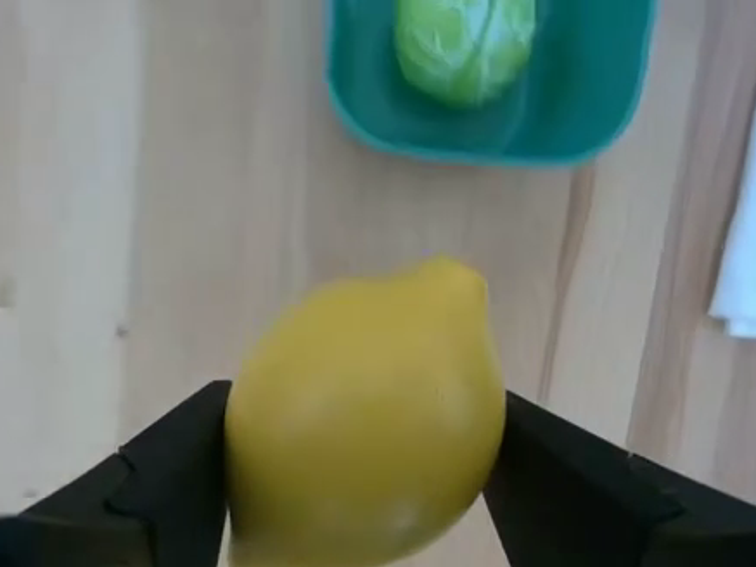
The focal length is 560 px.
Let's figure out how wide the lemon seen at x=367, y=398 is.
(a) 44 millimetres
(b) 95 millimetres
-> a
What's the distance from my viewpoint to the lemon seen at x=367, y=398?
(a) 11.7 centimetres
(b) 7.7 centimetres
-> b
